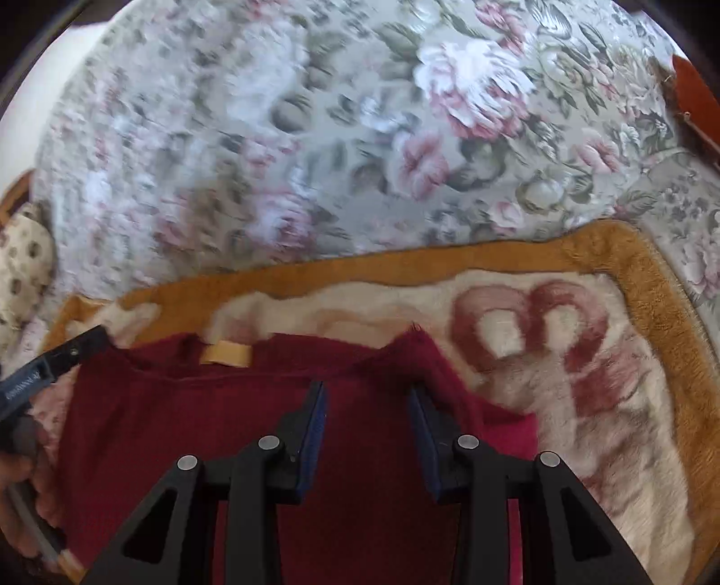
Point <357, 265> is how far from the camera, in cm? 26.6 cm
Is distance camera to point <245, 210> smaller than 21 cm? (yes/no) No
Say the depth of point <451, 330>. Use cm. 18.4 cm
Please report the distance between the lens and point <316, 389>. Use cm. 11.0 cm
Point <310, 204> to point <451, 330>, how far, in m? 0.179 m
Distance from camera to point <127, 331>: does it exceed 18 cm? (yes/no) Yes
